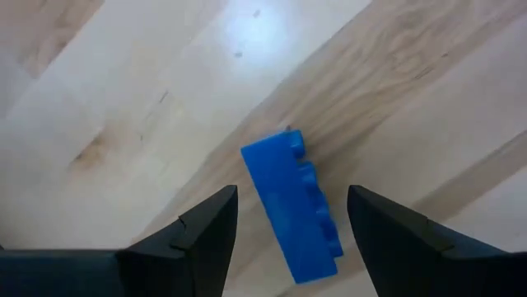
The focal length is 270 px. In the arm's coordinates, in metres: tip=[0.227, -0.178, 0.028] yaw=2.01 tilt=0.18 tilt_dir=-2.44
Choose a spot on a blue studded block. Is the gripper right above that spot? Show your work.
Blue studded block: pixel (293, 205)
Spot straight below the gripper: (290, 198)
Error right in the picture ≈ 0.001 m
Error up in the picture ≈ 0.000 m
Picture right, in the arm's axes = (cos(yaw), sin(yaw)) = (cos(2.01), sin(2.01)) = (-0.425, 0.905)
Picture up, in the arm's axes = (-sin(yaw), cos(yaw)) = (-0.905, -0.425)
Move = error right * picture right + error up * picture up = 0.001 * (-0.425, 0.905) + 0.000 * (-0.905, -0.425) = (0.000, 0.001) m
Target = tip + move = (0.227, -0.178) + (0.000, 0.001) = (0.227, -0.177) m
Length of the move = sqrt(0.000^2 + 0.001^2) = 0.001 m
Lined up (within 0.02 m)? 0.001 < 0.02, so yes
